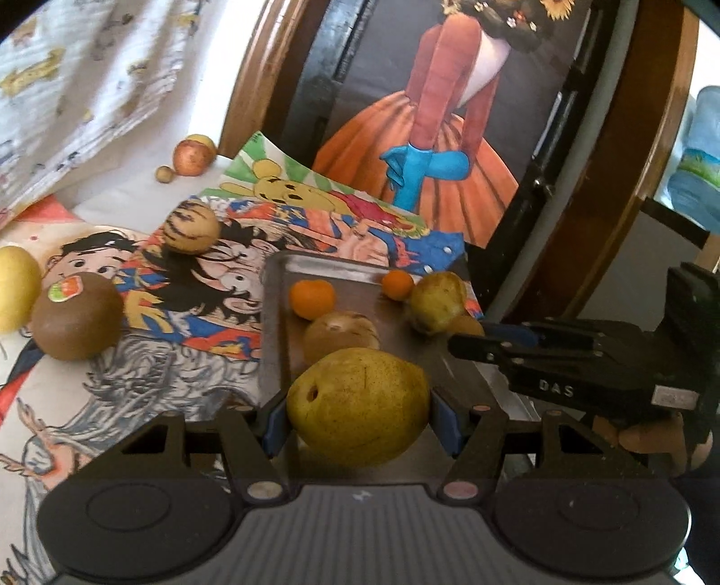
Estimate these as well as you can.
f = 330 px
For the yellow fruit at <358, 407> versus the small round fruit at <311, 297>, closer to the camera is the yellow fruit.
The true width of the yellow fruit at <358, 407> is 5.3 cm.
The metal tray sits 18.5 cm from the camera.
